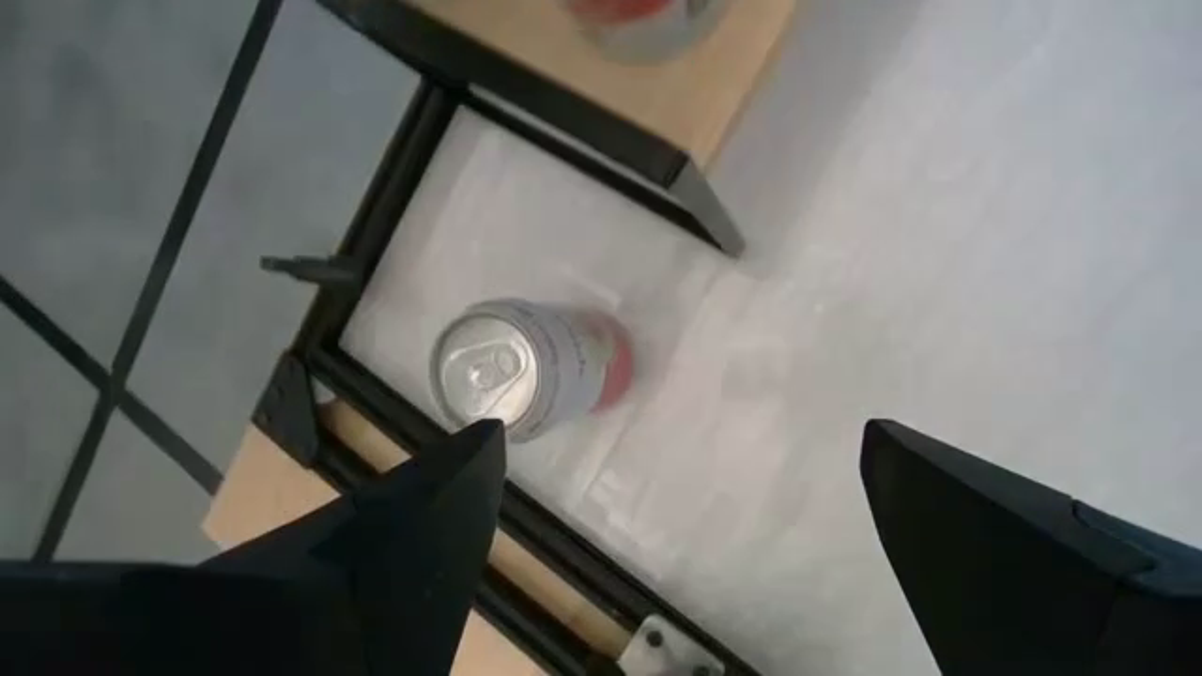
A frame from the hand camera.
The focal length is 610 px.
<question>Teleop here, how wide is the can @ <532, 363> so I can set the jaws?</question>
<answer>60mm</answer>
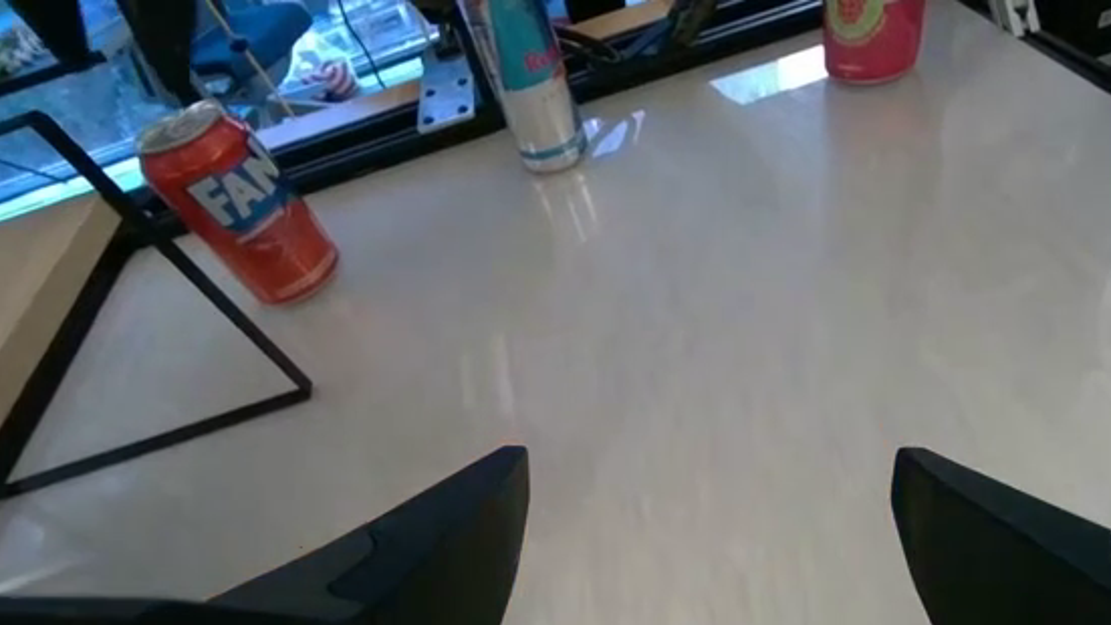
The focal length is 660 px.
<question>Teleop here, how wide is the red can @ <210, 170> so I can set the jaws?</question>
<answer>61mm</answer>
